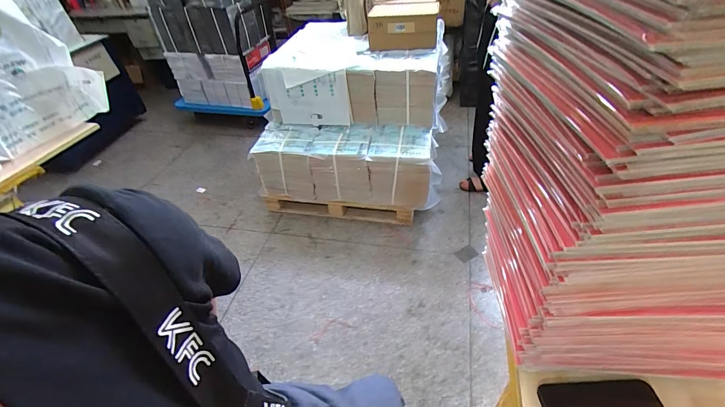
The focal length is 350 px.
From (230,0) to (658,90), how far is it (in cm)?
225.1

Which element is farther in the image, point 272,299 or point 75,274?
point 272,299

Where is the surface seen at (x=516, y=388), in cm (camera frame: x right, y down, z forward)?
(21.4, 25.7, 48.0)

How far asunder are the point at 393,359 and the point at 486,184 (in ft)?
3.292

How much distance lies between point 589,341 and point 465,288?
3.702ft

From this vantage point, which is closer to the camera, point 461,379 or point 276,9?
point 461,379

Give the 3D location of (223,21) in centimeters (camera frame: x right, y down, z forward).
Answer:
(-83.9, -109.5, 207.8)

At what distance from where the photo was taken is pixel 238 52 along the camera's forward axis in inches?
86.02

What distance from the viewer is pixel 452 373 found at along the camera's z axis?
1255mm

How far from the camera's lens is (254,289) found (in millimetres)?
1594

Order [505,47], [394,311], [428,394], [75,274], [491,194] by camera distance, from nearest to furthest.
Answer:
1. [75,274]
2. [505,47]
3. [491,194]
4. [428,394]
5. [394,311]

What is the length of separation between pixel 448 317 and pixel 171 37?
252.1 centimetres

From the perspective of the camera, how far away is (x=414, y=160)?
1523mm

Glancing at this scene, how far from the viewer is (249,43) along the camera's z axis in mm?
2255

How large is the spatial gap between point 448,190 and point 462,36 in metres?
1.113

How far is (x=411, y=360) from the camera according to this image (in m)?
1.293

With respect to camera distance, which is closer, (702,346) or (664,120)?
(664,120)

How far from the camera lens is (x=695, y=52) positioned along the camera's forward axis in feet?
0.568

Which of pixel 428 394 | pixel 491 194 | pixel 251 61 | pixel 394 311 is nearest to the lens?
pixel 491 194

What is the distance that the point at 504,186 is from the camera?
0.498 m

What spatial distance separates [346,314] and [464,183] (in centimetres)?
96.2

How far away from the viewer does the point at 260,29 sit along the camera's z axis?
2.239 m

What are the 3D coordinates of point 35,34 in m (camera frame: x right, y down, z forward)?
(-1.043, -0.539, 1.101)
